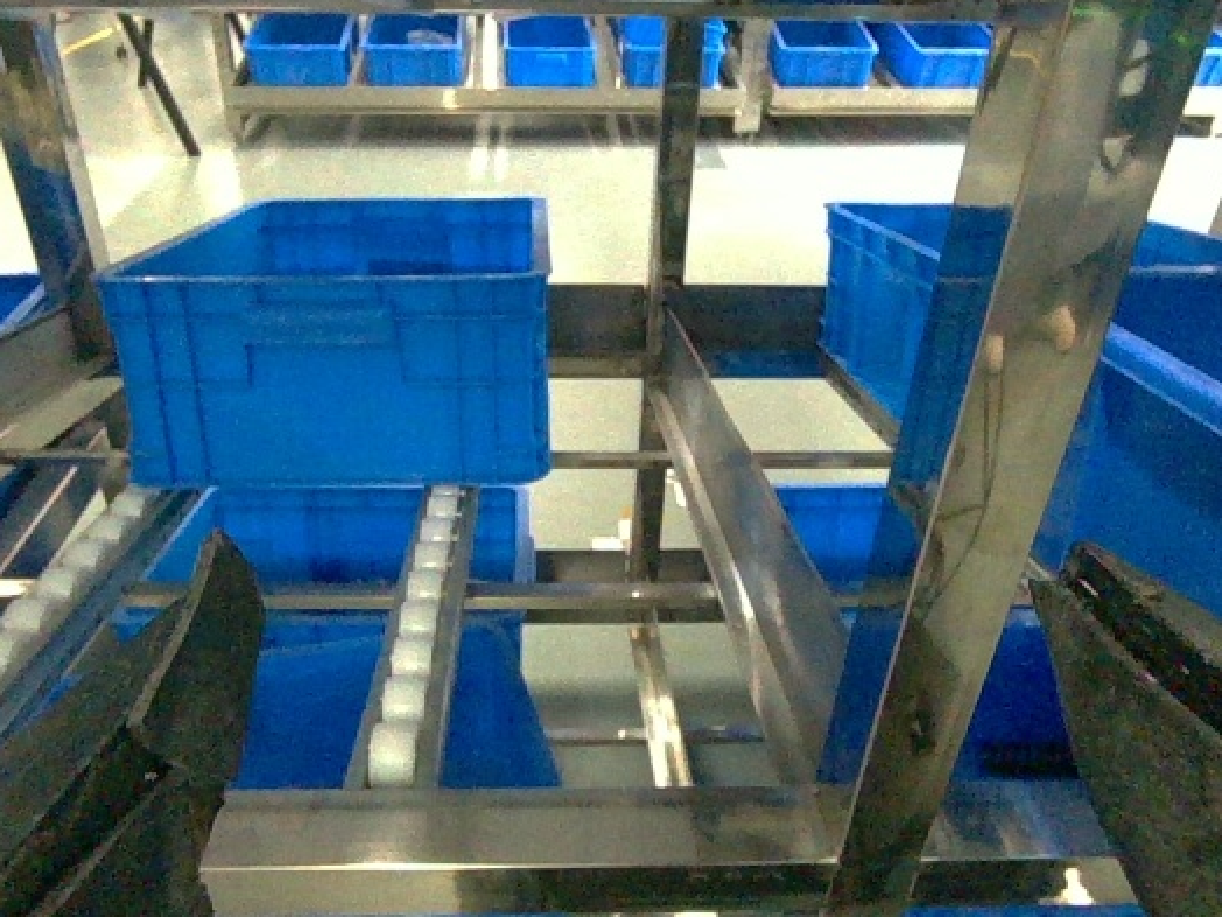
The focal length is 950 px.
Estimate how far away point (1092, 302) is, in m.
0.270
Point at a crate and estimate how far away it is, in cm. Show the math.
Location: (308, 344)
Edge pixels: (118, 346), (545, 341)
Apparent span = sqrt((545 - 118)**2 + (346 - 341)**2) = 427 px
Real span ~ 30.1 cm
Depth = focal length * real span / apparent span = 950 * 30.1 / 427 = 67.0 cm
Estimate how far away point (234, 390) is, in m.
0.674
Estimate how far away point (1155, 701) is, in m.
0.079
